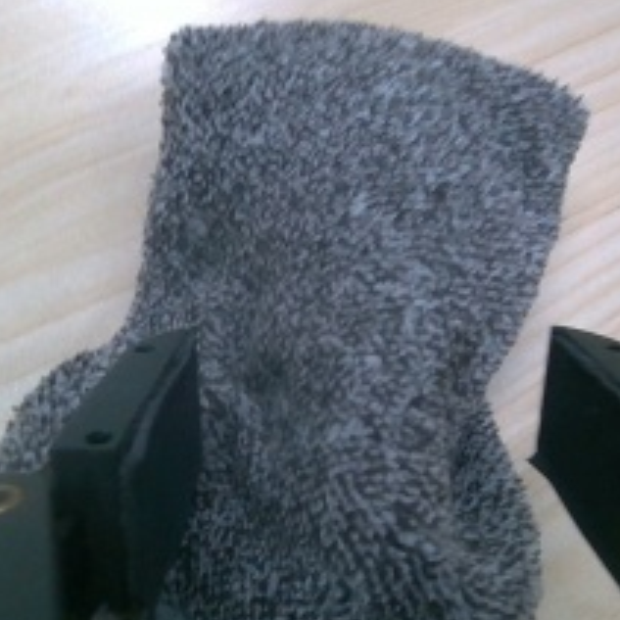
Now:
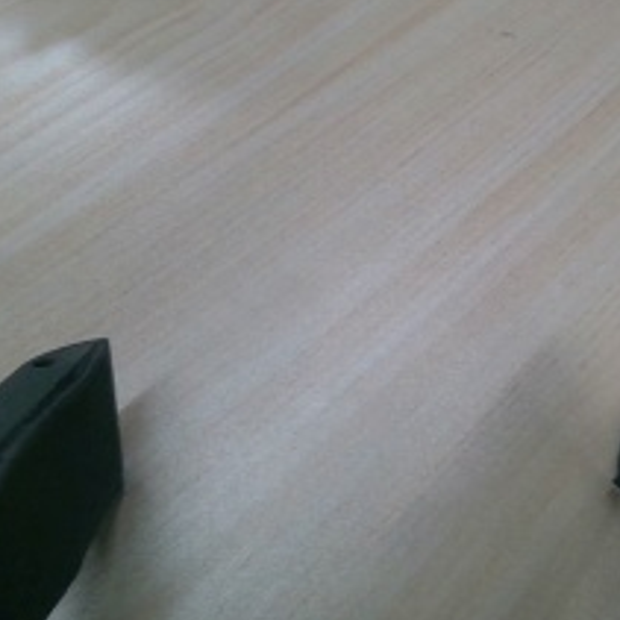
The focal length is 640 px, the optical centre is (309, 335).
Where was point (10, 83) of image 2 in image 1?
out of view
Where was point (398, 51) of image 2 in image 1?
out of view
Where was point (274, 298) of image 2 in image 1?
out of view
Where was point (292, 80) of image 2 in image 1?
out of view
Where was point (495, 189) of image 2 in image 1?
out of view
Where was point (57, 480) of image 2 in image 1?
on the gripper
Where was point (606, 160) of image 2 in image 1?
out of view
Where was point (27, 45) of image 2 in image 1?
out of view
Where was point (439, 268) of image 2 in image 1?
out of view
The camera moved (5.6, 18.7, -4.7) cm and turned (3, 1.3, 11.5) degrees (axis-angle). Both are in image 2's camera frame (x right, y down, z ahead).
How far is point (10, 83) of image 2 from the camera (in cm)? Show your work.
Match in image 1: out of view, so can't triangulate
Depth by eye: about 14.1 cm
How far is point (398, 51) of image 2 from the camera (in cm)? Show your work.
Match in image 1: out of view, so can't triangulate
Depth by eye: about 15.2 cm
